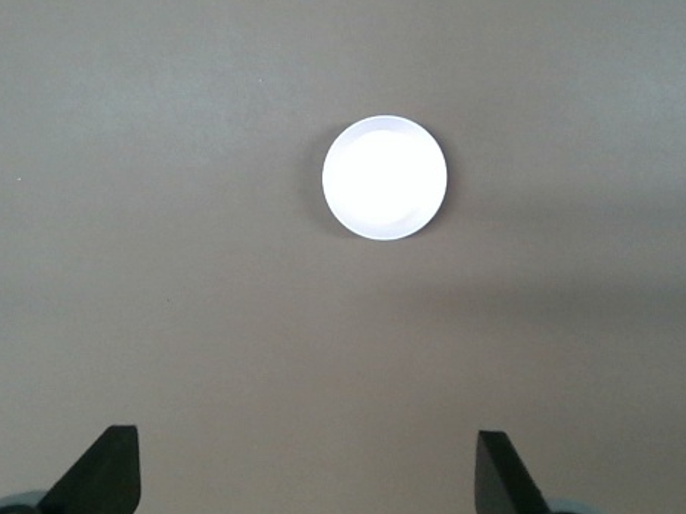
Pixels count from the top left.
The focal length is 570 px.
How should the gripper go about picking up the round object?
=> Line the jaws up with it first, then close them gently so it isn't squashed or knocked away.
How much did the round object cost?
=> I can't tell from the photo.
300 millimeters: is the pale bowl near column 383, row 176 farther than that from the camera?
=> Yes.
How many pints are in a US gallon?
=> There are 8 US pints in a US gallon.
What's the range from the camera to pixel column 463, row 368 (mm)?
=> 624 millimeters.
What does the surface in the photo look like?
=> It is a plain, smooth, grey-brown surface with a few soft shadows and faint reflections.
